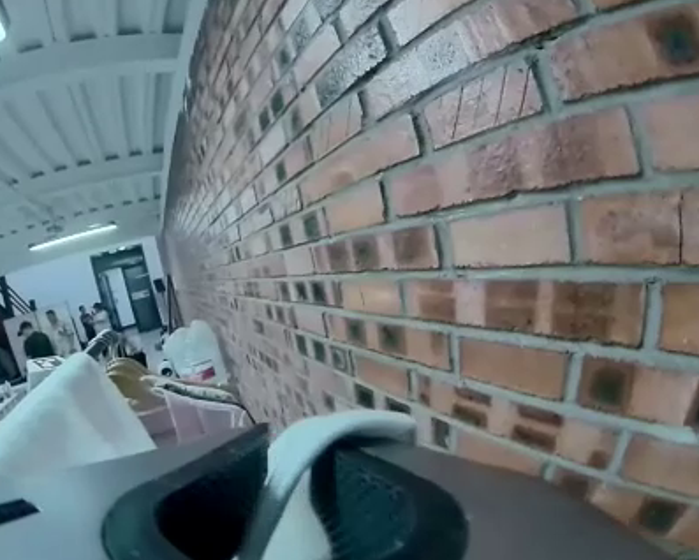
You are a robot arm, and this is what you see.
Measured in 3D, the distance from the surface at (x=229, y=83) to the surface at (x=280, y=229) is 42.9 centimetres.
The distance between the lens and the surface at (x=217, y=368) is 133.6 centimetres.
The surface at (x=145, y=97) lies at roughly 126.6 centimetres from the camera.
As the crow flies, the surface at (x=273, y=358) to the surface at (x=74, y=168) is 272.5 centimetres.
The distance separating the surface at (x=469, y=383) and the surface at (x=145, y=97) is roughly 223.0 centimetres.
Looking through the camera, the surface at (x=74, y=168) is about 153.7 centimetres away.
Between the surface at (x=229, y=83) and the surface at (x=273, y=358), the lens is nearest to the surface at (x=229, y=83).
